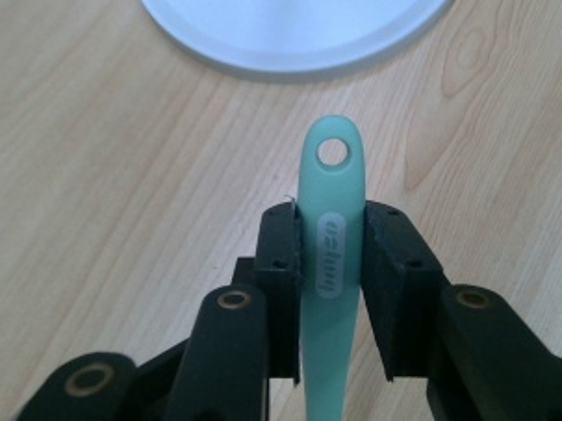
> Tell me by how much the surface at [512, 23] is farther from the camera than the mint-green utensil handle @ [332, 190]. (in cm) Answer in a sentence.
The camera's distance to the surface at [512, 23] is greater than its distance to the mint-green utensil handle @ [332, 190] by 11.9 cm.
> Tell me by how much the surface at [136, 41] is farther from the camera than the surface at [395, 177]. (in cm) Answer in a sentence.
The camera's distance to the surface at [136, 41] is greater than its distance to the surface at [395, 177] by 3.3 cm.
> Determine whether the surface at [204, 104] is located at a distance greater than 10 cm from the camera. True or false?
True.
> Estimate the true distance between the surface at [403, 97] and the mint-green utensil handle @ [332, 190]. (in cm) Answer in a sentence.
The 3D distance between the surface at [403, 97] and the mint-green utensil handle @ [332, 190] comes to 14.3 cm.
